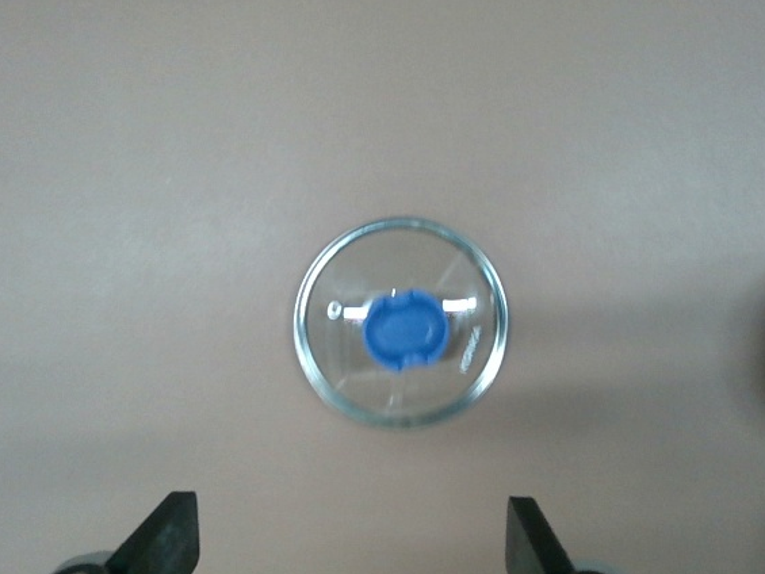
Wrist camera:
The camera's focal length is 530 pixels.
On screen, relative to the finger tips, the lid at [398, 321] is higher.
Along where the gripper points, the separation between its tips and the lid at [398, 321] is 217 mm.
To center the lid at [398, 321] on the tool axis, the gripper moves 19 mm to the right and 48 mm up.
